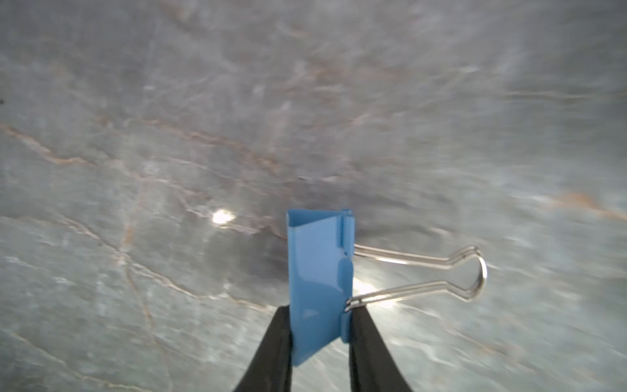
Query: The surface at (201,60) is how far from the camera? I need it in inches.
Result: around 3.5 inches
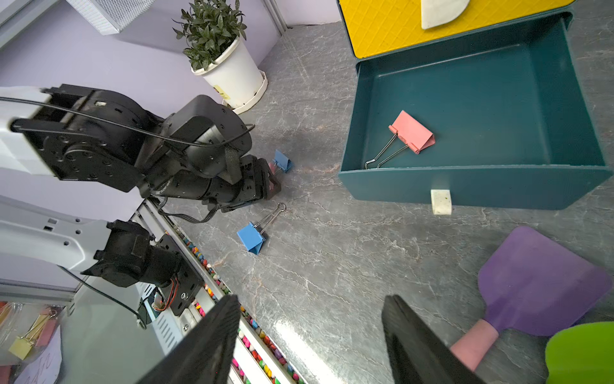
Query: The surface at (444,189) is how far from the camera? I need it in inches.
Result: around 8.5 inches
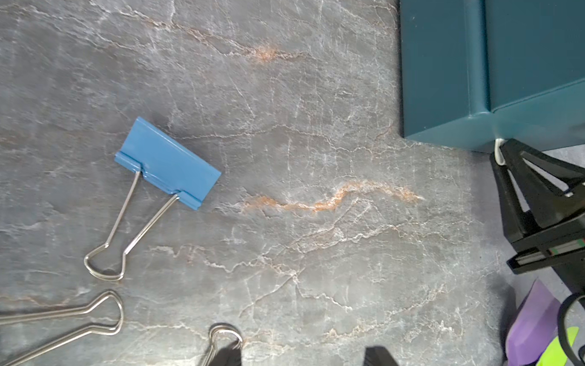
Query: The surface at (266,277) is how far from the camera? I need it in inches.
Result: around 7.7 inches
